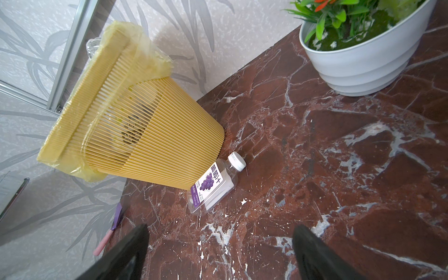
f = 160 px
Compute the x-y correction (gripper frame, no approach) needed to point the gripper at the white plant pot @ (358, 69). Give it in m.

Right 0.180 meters, up 0.074 meters.

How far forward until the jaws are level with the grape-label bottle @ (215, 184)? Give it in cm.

19.9 centimeters.

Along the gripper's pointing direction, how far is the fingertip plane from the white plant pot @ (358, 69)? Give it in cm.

15.3 centimeters.

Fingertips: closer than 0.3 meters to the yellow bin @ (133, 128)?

Yes.

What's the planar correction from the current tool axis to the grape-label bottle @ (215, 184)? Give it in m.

Left 0.003 meters, down 0.140 meters.

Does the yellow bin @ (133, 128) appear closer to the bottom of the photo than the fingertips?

No.

